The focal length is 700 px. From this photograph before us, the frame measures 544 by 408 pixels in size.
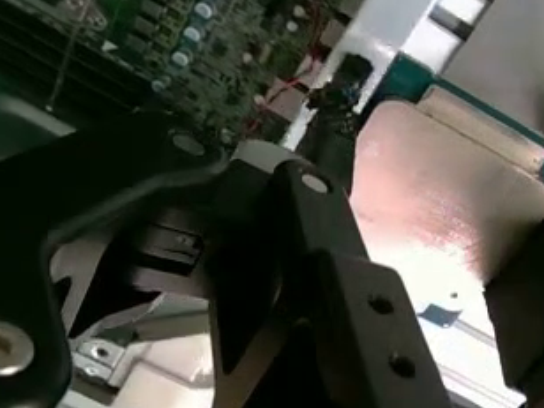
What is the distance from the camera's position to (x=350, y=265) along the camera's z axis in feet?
0.294

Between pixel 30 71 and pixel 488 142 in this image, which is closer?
pixel 488 142

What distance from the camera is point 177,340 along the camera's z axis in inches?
10.63

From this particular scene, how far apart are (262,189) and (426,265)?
0.167ft

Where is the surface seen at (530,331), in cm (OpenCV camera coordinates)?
(5.0, 2.5, 12.9)

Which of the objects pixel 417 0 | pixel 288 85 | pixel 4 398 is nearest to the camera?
pixel 4 398

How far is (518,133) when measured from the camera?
13.5 cm

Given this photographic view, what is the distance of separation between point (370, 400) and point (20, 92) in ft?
1.211

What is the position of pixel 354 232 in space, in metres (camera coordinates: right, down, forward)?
(0.012, 0.004, 0.102)

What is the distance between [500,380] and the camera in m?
0.464

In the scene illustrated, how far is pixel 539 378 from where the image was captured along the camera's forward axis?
122mm

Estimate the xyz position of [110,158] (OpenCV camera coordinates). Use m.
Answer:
(-0.021, -0.006, 0.099)

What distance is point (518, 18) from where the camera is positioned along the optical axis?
34.0 cm

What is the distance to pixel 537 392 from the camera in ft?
0.389

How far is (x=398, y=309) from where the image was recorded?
3.36 inches

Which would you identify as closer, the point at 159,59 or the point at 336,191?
the point at 336,191

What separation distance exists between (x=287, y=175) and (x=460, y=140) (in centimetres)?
4.1

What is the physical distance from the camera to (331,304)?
8.3cm

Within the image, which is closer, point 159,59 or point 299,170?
point 299,170

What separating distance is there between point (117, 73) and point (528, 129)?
28.4 cm

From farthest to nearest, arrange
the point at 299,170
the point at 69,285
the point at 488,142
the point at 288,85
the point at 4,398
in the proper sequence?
the point at 288,85 → the point at 488,142 → the point at 299,170 → the point at 69,285 → the point at 4,398

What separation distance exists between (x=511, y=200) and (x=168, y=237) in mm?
71

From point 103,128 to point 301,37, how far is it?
257 millimetres
